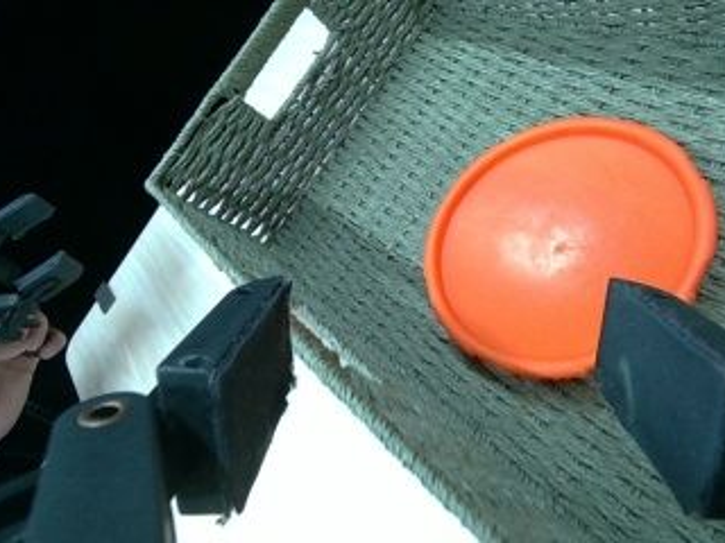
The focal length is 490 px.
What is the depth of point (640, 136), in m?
0.26
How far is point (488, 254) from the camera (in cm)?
28.3
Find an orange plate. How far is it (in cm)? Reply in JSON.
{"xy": [578, 209], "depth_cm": 26.7}
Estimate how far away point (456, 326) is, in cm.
26.5
